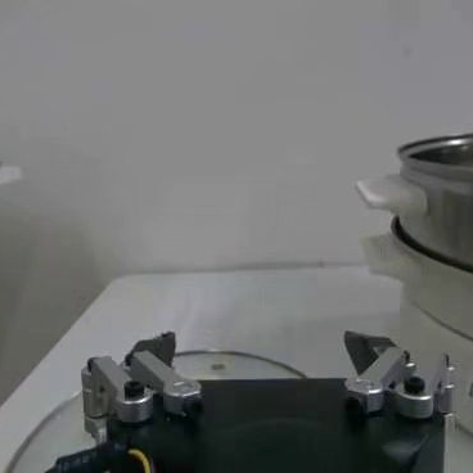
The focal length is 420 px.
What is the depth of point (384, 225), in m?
0.681
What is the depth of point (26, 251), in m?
0.756
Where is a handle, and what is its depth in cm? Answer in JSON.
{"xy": [391, 194], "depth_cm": 34.2}
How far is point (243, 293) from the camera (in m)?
0.632
